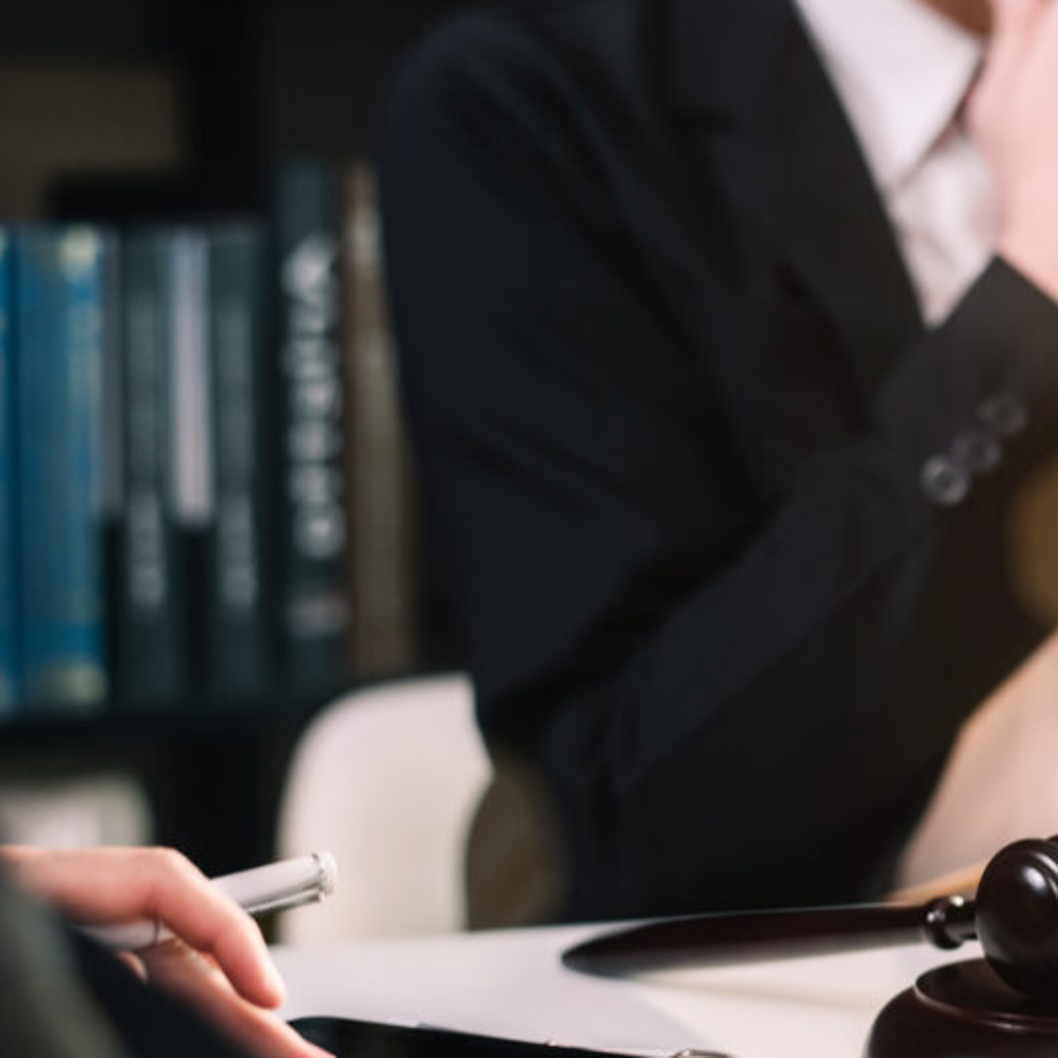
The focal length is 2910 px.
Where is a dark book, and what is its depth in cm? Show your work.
Position in the image: (311, 430)
Edge pixels: (307, 162), (319, 686)
Size in pixels = √((319 - 307)² + (686 - 162)²) = 524 px
Physical size ≈ 25.0 cm
Distance from the camera = focal length × physical size / size in pixels = 2910 × 25.0 / 524 = 138.8 cm
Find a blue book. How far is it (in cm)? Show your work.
Position in the image: (63, 456)
Edge pixels: (63, 228), (63, 708)
Size in pixels = 708 - 228 = 480 px
Physical size ≈ 21.8 cm
Distance from the camera = focal length × physical size / size in pixels = 2910 × 21.8 / 480 = 132.2 cm
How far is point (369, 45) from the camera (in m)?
1.55
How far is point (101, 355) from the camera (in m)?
1.33
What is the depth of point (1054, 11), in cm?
121.7
